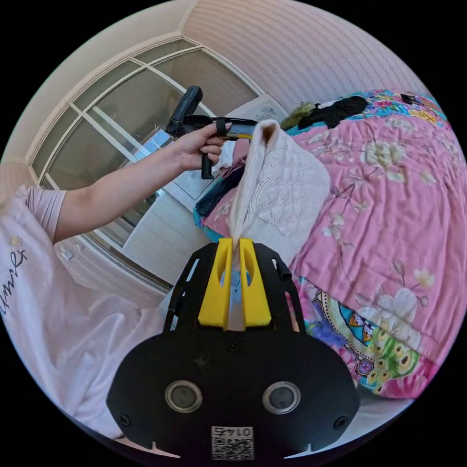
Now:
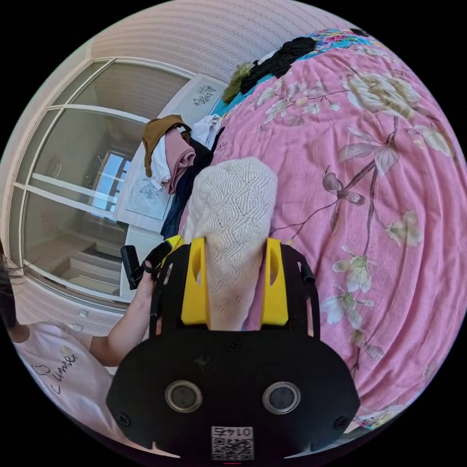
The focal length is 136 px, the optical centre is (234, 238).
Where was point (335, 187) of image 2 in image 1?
[335, 191]
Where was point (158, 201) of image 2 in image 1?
[199, 183]
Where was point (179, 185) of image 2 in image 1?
[232, 174]
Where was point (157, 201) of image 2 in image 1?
[198, 183]
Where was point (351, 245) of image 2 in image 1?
[336, 209]
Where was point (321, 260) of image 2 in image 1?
[323, 215]
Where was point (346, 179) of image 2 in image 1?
[340, 189]
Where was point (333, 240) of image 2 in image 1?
[329, 208]
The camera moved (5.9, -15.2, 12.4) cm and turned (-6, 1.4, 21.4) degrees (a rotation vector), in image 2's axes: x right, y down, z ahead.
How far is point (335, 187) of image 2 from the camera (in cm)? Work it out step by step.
Same point in image 1: (335, 191)
Lens distortion: too large to triangulate
Depth ≈ 10.7 cm
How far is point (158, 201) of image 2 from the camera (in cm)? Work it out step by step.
Same point in image 1: (199, 183)
Lens distortion: too large to triangulate
Depth ≈ 88.9 cm
